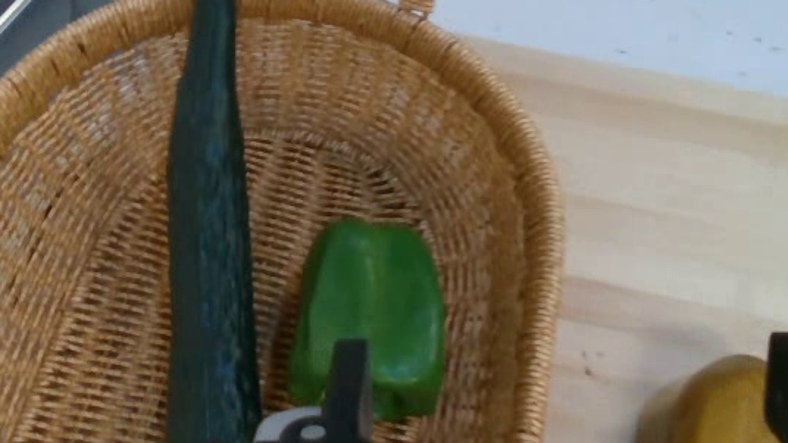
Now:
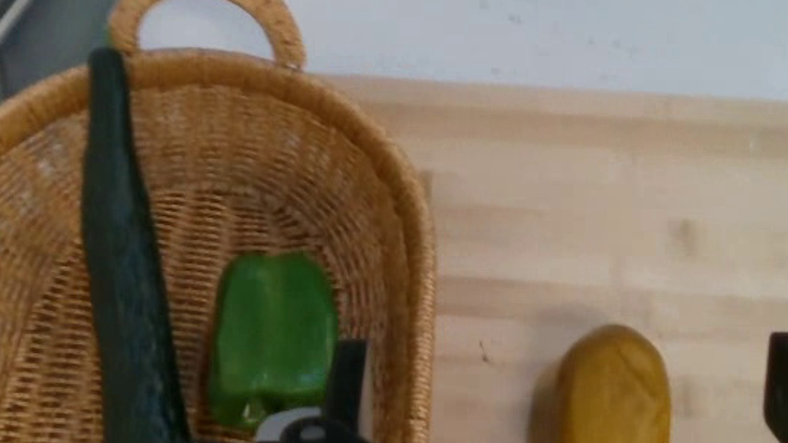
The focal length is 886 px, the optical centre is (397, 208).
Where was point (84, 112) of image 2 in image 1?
[179, 35]
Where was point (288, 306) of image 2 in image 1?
[391, 283]
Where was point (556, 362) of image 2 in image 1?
[669, 386]
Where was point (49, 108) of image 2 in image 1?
[143, 24]
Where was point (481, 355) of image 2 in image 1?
[584, 367]
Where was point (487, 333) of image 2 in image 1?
[593, 342]
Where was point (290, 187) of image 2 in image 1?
[390, 150]
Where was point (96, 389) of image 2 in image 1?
[158, 343]
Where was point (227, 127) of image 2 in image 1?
[330, 74]
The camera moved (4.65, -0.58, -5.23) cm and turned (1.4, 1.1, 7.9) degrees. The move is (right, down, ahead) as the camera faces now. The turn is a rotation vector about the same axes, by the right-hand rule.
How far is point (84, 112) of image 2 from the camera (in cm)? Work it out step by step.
In image 1: (179, 35)
Lens distortion: small
Without the rotation = (179, 35) rotated by (-1.4, -1.1, -7.9) degrees = (142, 89)
Shift in x = 142 - 84 = 58 px
Pixels from centre = 142 - 397 = -255 px
Depth = (focal length * move right - pixels from centre * move ahead) / shift = (886 * 4.65 - (-255) * (-5.23)) / 58 = (4119.9 - 1333.65) / 58 = 2786.25 / 58 = 48.0 cm
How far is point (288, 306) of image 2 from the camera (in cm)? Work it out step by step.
In image 1: (391, 283)
Lens distortion: small
Without the rotation = (391, 283) rotated by (-1.4, -1.1, -7.9) degrees = (386, 306)
Shift in x = 386 - 288 = 98 px
Pixels from centre = 386 - 397 = -11 px
Depth = (focal length * move right - pixels from centre * move ahead) / shift = (886 * 4.65 - (-11) * (-5.23)) / 98 = (4119.9 - 57.53) / 98 = 4062.37 / 98 = 41.5 cm
